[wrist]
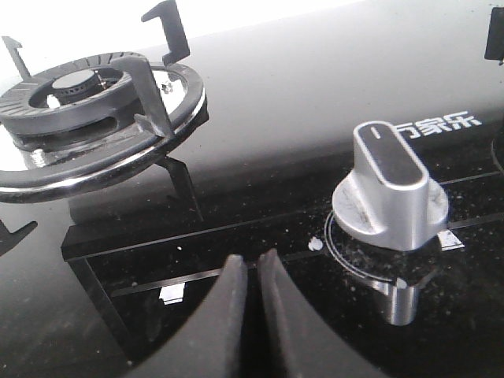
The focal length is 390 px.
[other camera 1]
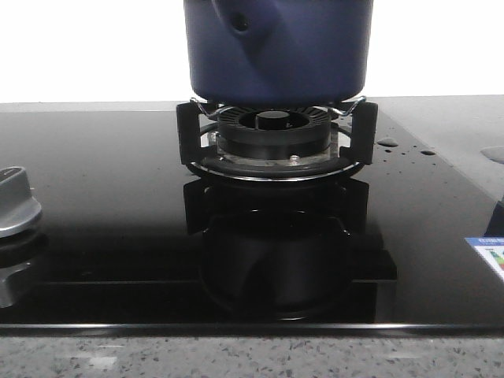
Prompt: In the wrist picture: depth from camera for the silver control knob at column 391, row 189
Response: 12.6 cm.

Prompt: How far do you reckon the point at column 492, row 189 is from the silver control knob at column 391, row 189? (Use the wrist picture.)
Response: 7.3 cm.

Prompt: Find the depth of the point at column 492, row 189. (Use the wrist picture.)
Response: 16.9 cm.

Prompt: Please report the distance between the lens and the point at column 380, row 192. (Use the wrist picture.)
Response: 13.2 cm.

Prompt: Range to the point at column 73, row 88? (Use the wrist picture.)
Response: 28.6 cm.

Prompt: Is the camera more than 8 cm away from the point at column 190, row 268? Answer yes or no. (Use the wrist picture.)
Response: Yes.

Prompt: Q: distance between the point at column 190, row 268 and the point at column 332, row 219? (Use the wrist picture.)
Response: 6.5 cm.

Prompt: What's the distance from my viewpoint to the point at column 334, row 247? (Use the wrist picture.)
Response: 15.8 cm.

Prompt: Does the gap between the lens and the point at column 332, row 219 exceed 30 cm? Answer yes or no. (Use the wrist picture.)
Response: No.

